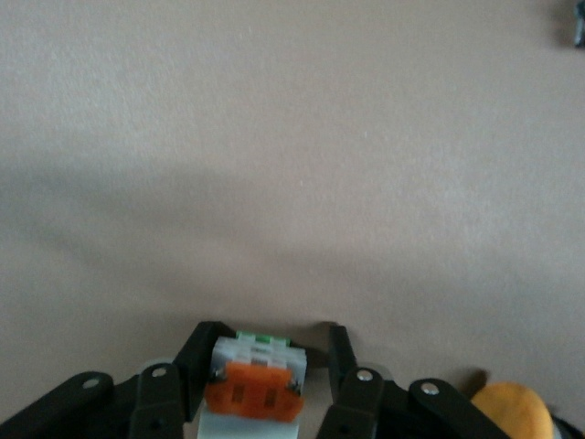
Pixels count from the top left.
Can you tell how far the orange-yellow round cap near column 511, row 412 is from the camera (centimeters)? I'd say 13.9cm.
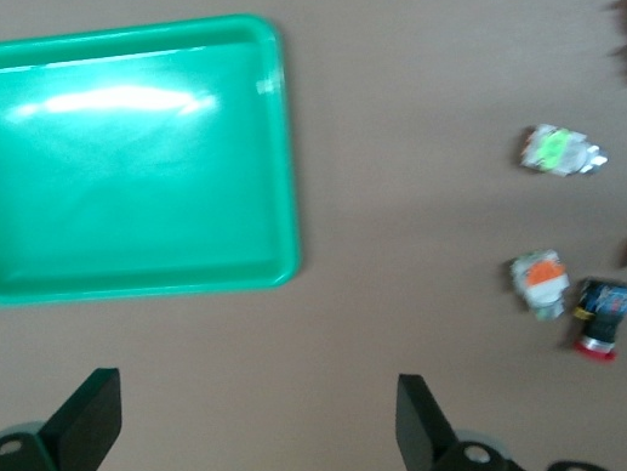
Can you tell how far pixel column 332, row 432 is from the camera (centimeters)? I'd say 53.9cm.
